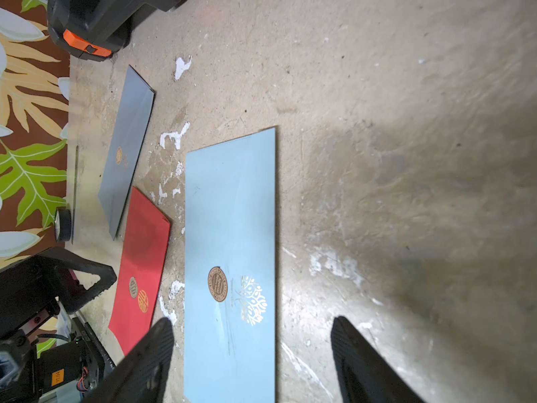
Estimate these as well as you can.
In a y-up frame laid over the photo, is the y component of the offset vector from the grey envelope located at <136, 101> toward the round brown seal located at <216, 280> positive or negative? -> Negative
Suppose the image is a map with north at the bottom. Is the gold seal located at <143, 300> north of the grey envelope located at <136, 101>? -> Yes
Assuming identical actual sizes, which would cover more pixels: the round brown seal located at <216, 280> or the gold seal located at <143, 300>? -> The round brown seal
